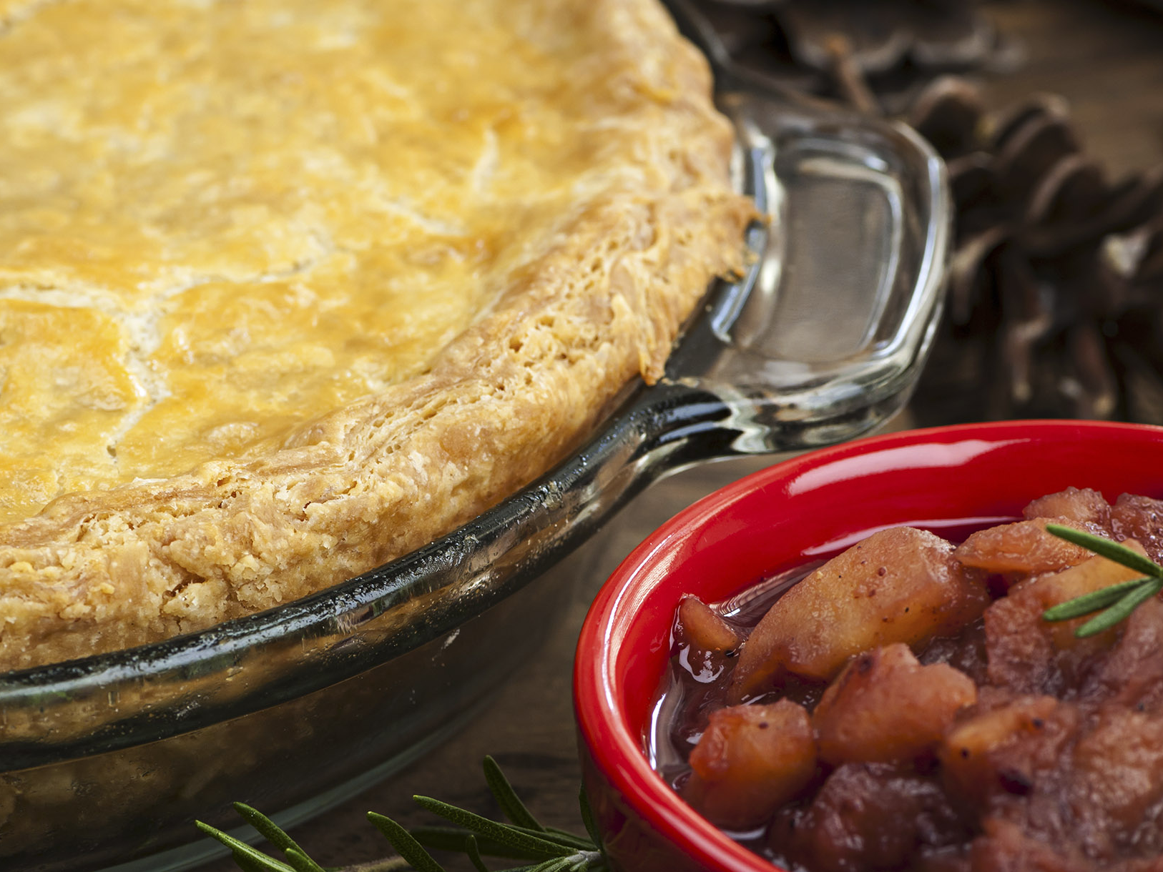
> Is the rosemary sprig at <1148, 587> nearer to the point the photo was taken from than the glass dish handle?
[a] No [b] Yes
b
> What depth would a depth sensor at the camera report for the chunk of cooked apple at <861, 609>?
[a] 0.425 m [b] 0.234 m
b
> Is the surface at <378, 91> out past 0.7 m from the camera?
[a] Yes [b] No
b
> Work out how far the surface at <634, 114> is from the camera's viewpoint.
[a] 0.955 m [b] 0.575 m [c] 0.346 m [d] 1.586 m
c
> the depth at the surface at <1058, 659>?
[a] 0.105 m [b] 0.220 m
b
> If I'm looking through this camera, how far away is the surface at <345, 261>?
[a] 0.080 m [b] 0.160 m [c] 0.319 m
c
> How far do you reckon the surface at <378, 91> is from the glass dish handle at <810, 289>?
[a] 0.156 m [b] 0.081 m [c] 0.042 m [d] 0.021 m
b
